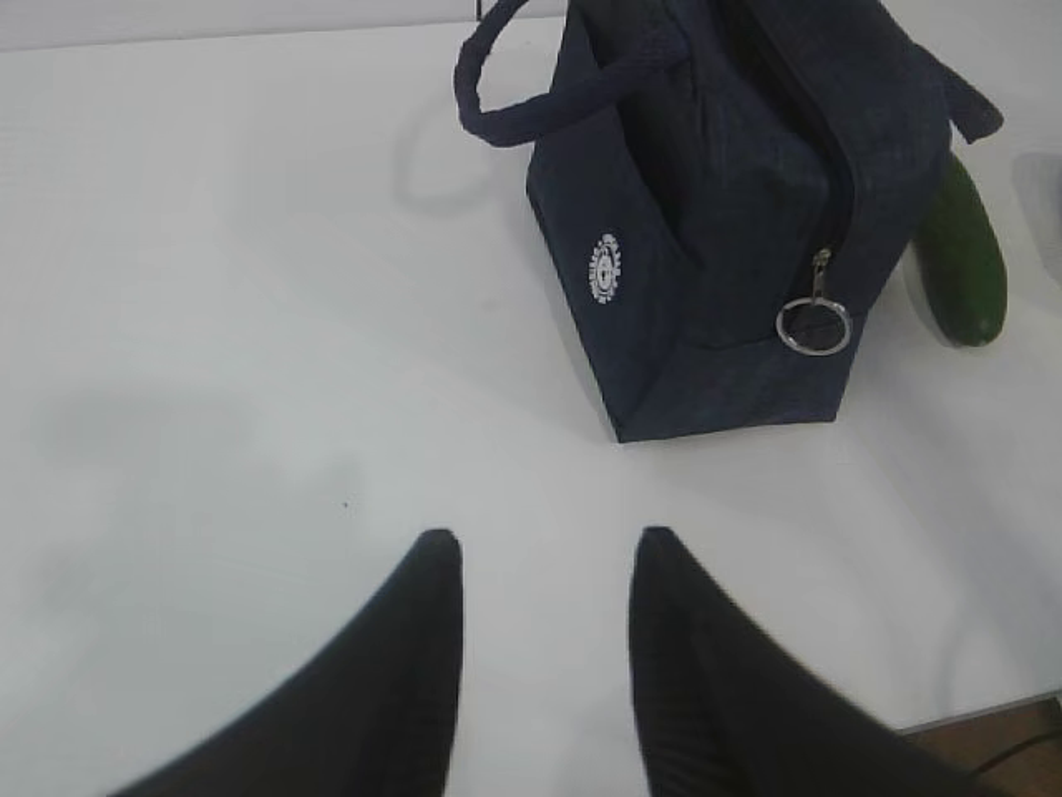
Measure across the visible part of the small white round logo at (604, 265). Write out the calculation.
Physical span ≈ 3.3 cm
Edge pixels: (604, 234), (604, 303)
Span in pixels = 303 - 234 = 69 px
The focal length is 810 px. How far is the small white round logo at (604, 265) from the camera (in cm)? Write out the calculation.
Depth = focal length · physical span / span in pixels = 810 · 3.3 / 69 = 38.7 cm
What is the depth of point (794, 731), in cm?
7.0
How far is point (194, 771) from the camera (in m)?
0.06
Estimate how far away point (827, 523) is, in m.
0.38
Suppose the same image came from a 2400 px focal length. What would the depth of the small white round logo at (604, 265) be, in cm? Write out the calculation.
Depth = focal length · physical span / span in pixels = 2400 · 3.3 / 69 = 114.8 cm
